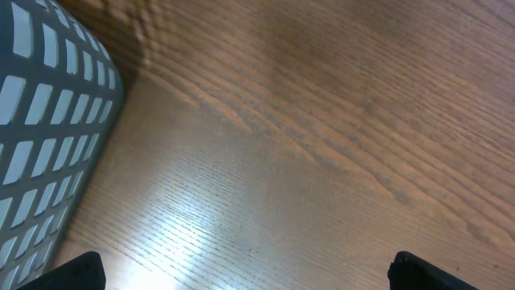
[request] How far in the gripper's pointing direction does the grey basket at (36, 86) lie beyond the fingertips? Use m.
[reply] Around 0.084m
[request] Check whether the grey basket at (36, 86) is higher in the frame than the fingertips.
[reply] Yes
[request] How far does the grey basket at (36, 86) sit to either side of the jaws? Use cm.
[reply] 10.7cm to the left
